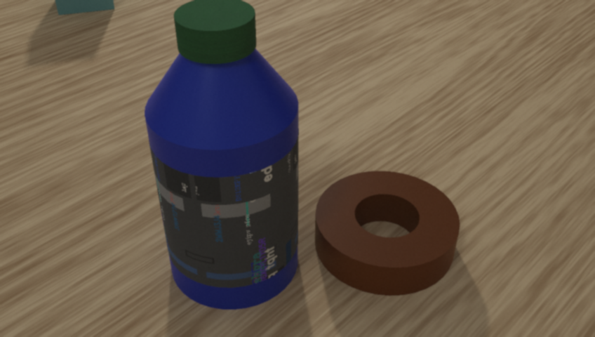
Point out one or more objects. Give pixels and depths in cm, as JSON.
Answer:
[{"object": "bottle", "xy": [225, 160], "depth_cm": 23.5}]

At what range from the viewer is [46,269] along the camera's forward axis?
1.007ft

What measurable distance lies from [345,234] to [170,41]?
0.888 ft

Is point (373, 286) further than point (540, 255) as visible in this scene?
No

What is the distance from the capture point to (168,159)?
243 mm

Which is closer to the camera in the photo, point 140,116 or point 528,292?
point 528,292

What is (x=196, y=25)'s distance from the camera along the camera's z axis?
224 mm

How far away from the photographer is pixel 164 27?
1.712 ft

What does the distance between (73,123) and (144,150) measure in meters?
0.060

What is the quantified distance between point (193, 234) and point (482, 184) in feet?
0.587

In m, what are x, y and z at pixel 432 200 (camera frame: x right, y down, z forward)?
(0.069, 0.016, 0.319)

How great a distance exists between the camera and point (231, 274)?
27.3cm

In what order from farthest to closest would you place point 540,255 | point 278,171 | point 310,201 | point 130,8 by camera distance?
point 130,8 > point 310,201 > point 540,255 > point 278,171

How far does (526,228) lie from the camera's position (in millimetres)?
331

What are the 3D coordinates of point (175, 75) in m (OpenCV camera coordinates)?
(-0.046, -0.035, 0.238)

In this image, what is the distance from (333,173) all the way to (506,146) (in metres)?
0.112

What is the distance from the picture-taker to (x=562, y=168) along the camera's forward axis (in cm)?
37.2

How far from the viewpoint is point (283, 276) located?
0.292 meters
